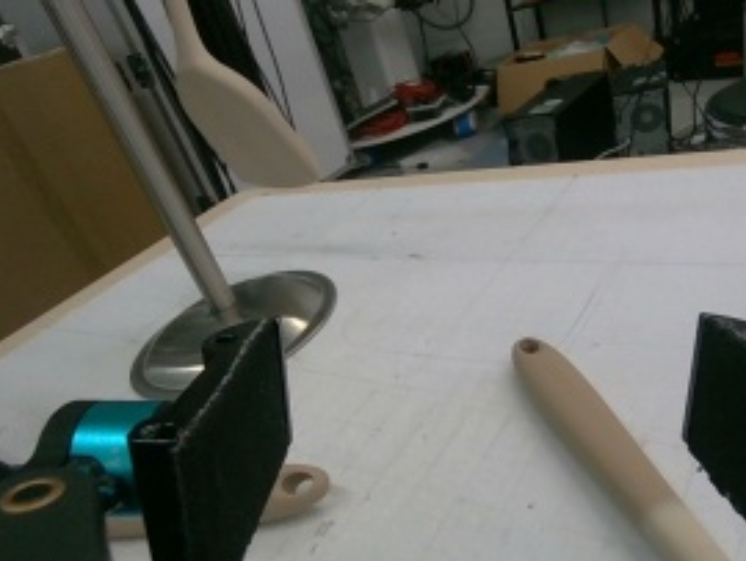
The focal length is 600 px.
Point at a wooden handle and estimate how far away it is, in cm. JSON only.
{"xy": [573, 407], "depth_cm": 23.3}
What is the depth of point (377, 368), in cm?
32.5
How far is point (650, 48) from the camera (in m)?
2.628
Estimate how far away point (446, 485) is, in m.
0.242
